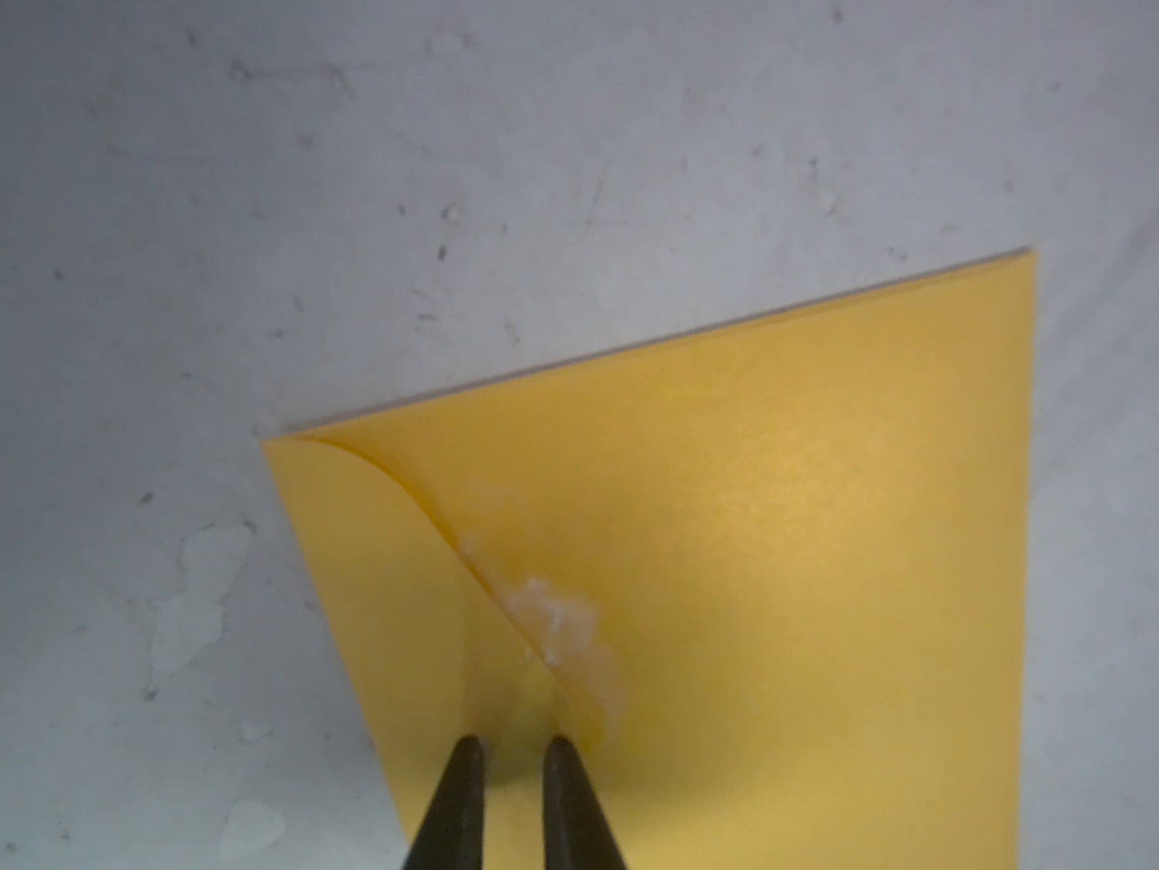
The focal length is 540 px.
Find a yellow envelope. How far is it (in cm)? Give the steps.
Position in the image: (761, 572)
Endpoints: (372, 736), (1024, 576)
Size in pixels = √((1024 - 372)² + (736 - 576)²) = 671 px
True size ≈ 11.1 cm
Distance from the camera = focal length · true size / size in pixels = 540 · 11.1 / 671 = 8.9 cm
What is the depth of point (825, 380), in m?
0.077
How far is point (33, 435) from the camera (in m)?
0.086
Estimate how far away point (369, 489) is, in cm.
8.5
